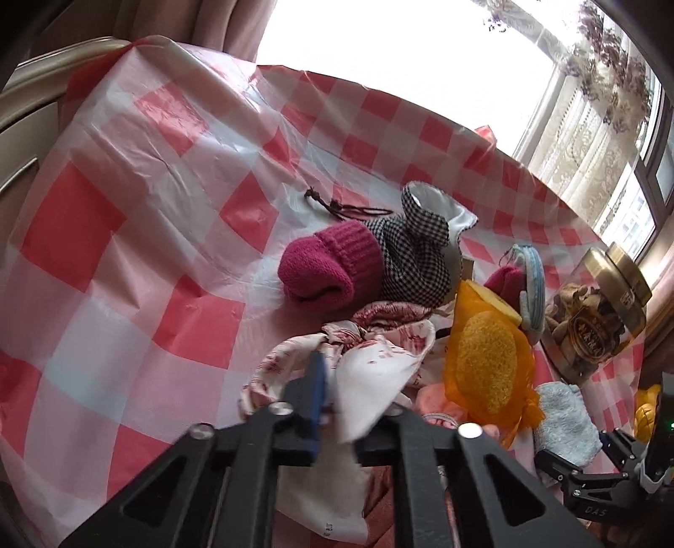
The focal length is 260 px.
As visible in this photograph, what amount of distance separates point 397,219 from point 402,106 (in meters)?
0.306

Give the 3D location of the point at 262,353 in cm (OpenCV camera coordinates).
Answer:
(-4.5, 4.1, 16.0)

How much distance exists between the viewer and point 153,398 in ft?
0.370

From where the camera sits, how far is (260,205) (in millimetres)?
226

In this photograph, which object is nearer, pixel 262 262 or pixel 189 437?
pixel 189 437

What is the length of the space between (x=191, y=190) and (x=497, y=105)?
0.622 meters

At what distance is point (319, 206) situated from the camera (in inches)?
11.46

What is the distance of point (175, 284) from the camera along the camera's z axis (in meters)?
0.152

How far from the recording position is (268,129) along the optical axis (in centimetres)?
23.7

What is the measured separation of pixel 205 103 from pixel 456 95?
478 mm

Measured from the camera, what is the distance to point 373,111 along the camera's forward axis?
13.75 inches

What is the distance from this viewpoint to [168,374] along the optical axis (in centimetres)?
12.6

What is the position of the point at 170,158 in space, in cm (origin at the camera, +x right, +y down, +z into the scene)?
(-10.4, -8.5, 12.7)

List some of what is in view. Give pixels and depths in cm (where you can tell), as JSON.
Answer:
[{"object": "cabinet", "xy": [25, 139]}, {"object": "magenta knit sock", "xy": [329, 269], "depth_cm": 16.3}, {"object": "checked pouch", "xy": [413, 261], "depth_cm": 18.3}]

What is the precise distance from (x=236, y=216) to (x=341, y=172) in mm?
208

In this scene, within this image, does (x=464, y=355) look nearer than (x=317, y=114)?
Yes

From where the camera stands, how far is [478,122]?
39.1 centimetres

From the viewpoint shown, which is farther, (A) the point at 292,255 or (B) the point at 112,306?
(A) the point at 292,255
